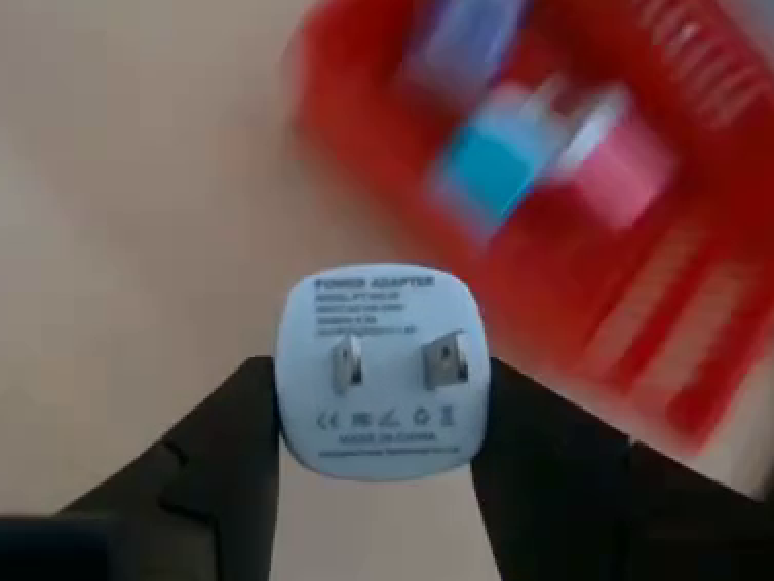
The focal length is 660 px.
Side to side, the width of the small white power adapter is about 0.030 m.
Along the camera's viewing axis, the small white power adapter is 0.091 m out.
